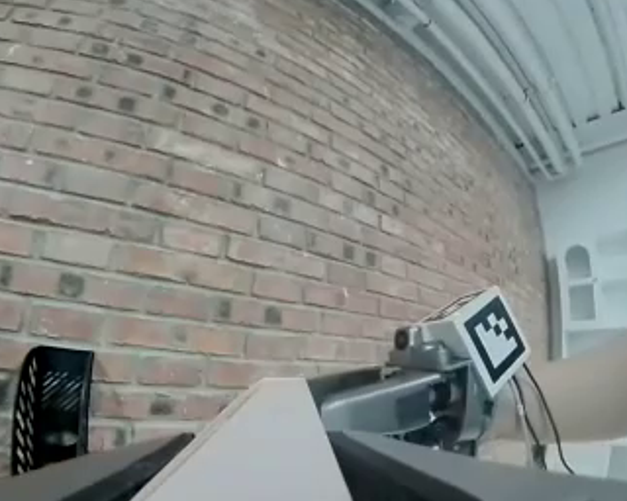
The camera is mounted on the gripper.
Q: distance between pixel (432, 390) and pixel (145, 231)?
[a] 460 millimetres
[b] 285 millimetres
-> [a]
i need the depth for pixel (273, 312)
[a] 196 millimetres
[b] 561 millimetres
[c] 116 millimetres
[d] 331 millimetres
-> [b]
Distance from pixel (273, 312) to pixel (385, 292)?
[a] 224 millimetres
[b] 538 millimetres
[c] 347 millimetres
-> [c]
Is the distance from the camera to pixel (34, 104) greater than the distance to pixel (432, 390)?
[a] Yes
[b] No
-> [a]
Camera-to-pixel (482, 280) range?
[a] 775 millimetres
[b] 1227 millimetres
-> [b]
